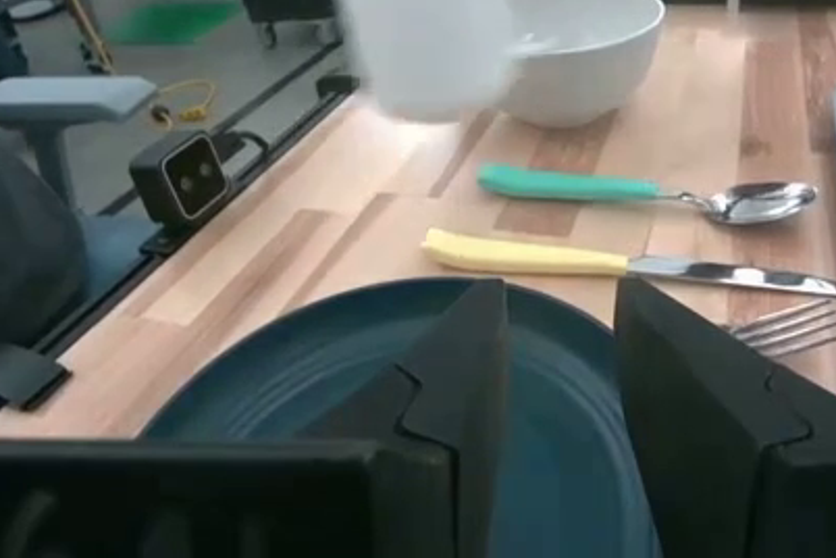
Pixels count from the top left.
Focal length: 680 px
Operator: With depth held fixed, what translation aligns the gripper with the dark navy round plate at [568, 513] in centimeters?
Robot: 1.5 cm right, 13.1 cm down.
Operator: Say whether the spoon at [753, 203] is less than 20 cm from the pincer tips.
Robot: No.
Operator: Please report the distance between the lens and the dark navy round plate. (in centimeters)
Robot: 23.1 cm.
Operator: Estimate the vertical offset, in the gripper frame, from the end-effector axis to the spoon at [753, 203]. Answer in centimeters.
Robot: 8.3 cm down.
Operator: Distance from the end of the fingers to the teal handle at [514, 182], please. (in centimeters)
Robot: 31.1 cm.
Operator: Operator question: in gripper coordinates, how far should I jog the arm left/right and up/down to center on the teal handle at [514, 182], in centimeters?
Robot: 0.2 cm right, 9.0 cm down.
